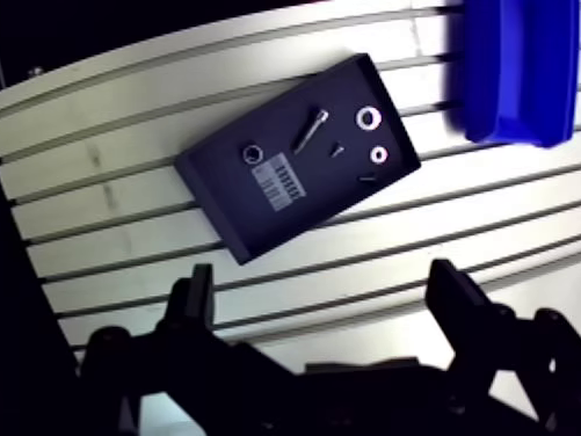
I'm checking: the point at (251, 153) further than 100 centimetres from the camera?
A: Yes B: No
B

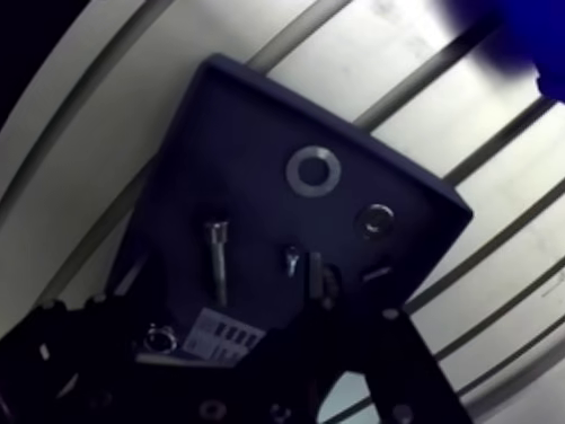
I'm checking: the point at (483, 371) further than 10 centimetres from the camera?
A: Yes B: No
A

